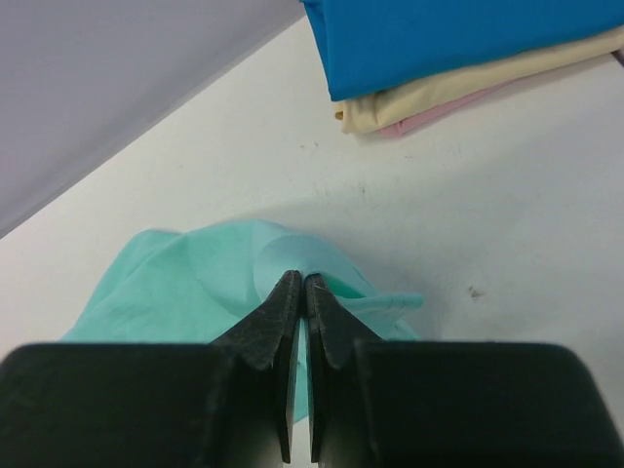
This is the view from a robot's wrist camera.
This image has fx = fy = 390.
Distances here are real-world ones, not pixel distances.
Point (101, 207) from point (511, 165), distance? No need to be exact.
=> Roughly 21 in
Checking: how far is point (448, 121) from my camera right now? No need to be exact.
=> Roughly 14 in
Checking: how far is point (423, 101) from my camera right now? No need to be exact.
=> Roughly 13 in
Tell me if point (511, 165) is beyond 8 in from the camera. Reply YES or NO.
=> YES
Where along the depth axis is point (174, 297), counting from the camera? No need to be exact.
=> Roughly 19 in
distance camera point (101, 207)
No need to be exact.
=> Roughly 22 in
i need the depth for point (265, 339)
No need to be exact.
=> Roughly 3 in
